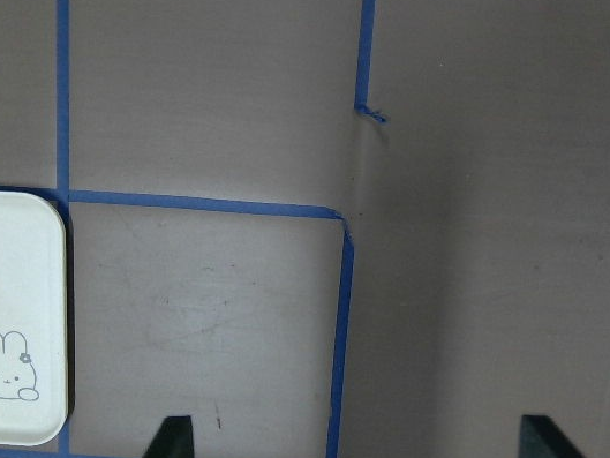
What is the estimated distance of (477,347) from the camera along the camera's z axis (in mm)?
458

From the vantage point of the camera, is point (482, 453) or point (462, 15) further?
point (482, 453)

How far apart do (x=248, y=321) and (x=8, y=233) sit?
8.38 inches

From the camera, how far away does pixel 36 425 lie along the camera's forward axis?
48.0 centimetres

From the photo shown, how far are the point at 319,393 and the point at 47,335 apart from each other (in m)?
0.241

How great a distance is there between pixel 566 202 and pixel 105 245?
38.6 cm

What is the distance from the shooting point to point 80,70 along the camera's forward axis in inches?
17.05

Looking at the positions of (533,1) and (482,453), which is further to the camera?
(482,453)

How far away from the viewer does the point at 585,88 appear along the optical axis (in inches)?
16.64

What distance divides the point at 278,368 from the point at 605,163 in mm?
323

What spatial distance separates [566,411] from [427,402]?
0.124 metres

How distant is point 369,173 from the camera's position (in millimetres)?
438

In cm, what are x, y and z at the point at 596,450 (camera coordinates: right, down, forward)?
(26.2, 19.9, 46.9)

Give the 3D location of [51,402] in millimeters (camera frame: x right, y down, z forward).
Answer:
(-223, 153, 476)

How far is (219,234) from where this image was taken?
1.476 feet

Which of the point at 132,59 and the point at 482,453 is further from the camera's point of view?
the point at 482,453

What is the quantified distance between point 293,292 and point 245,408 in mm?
115

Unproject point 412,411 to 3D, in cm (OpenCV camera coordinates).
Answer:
(9.5, 16.1, 46.8)

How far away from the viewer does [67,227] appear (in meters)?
0.453

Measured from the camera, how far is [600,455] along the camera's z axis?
0.470m

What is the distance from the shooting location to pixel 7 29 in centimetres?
43.0
